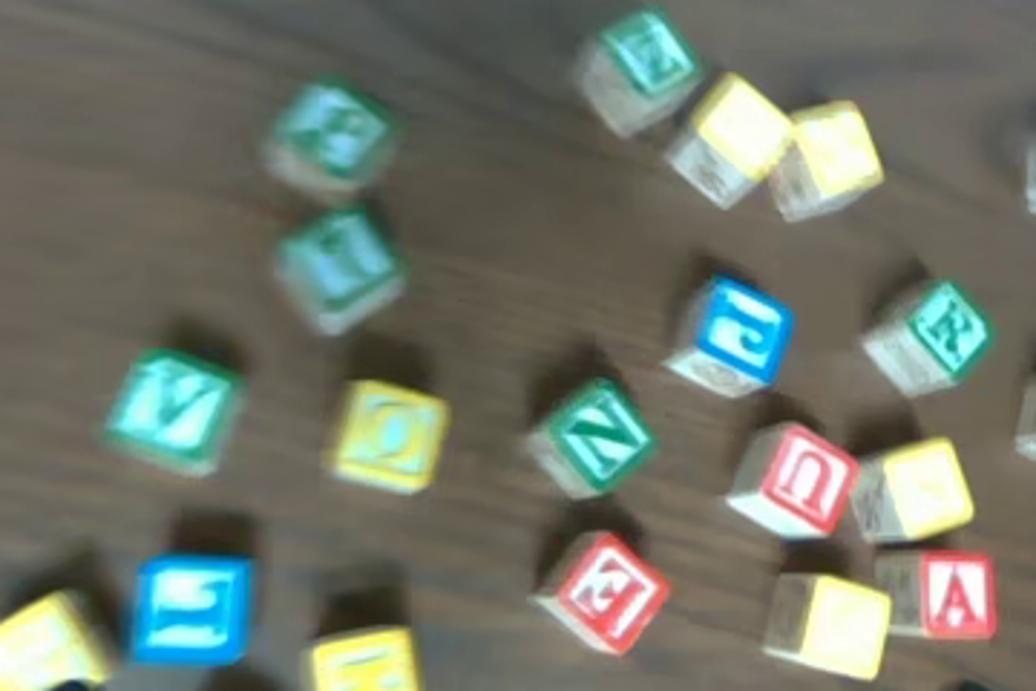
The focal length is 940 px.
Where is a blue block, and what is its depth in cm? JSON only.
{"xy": [194, 588], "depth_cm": 28.1}
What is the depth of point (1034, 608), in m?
0.375
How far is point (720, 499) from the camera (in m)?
0.355
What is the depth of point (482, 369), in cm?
34.3
